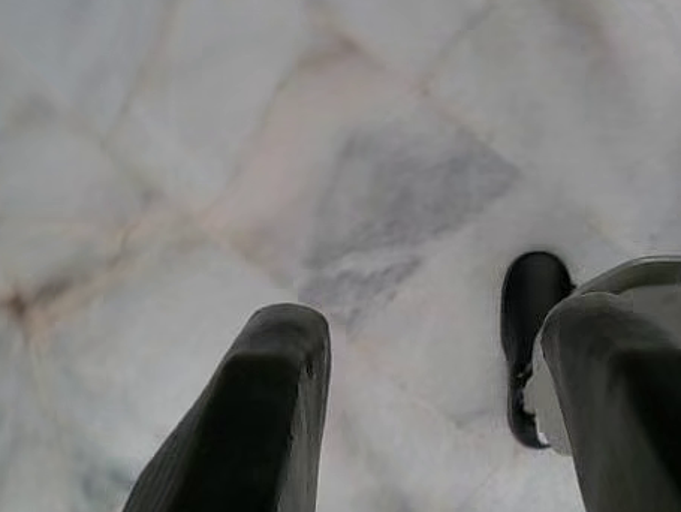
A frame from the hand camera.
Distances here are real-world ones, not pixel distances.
[request] Please determine how far apart point (383,120) and point (178,291) are. Round it. Reply in plain English.
[reply] That's roughly 29cm.
[request] Say the depth of point (645,24). Round it. Reply in plain English.
[reply] Point (645,24) sits about 56cm away.
[request] What's the camera depth reading for point (383,120)? Round it. Reply in plain English.
[reply] Roughly 63cm from the viewpoint.
[request] please estimate depth for point (376,300)
Round it. Reply in plain English.
[reply] The camera is 63cm from point (376,300).
[request] Could you estimate how far point (433,404) is from the camera? Round it. Reply in plain English.
[reply] Around 62cm.
[request] If I'm looking through this camera, how far away is point (178,291)? Round it. Reply in plain English.
[reply] Estimated at 69cm.
[request] Along the viewing direction, how far away is point (205,267)? Round it. Reply in plain English.
[reply] Approximately 68cm.
